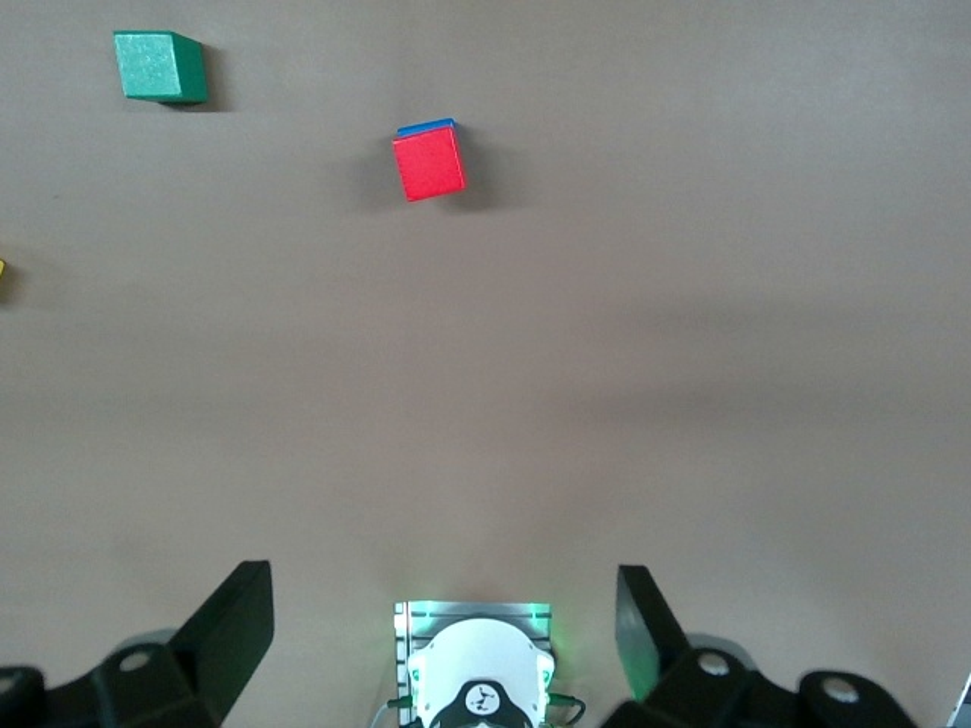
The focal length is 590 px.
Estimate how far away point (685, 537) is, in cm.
69.8
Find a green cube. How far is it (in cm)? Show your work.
Location: (160, 61)
Edges: (160, 31), (160, 100)
Size in the image = 100 - 31 = 69 px
Real size ≈ 5.2 cm
Depth = focal length × real size / size in the image = 590 × 5.2 / 69 = 44.5 cm
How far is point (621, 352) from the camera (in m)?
0.619
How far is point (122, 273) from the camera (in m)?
0.582
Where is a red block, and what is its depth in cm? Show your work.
Location: (430, 163)
Edges: (422, 133), (436, 195)
Size in the image = √((436 - 422)² + (195 - 133)²) = 64 px
Real size ≈ 4.8 cm
Depth = focal length × real size / size in the image = 590 × 4.8 / 64 = 44.2 cm
